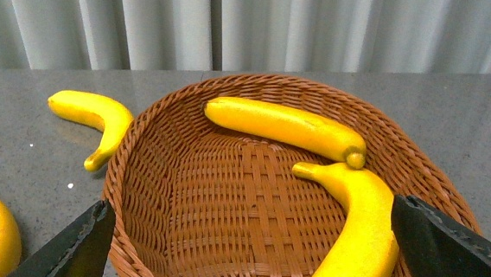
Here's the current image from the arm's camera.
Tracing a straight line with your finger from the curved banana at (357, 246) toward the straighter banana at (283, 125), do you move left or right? left
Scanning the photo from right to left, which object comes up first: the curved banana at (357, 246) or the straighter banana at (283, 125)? the curved banana
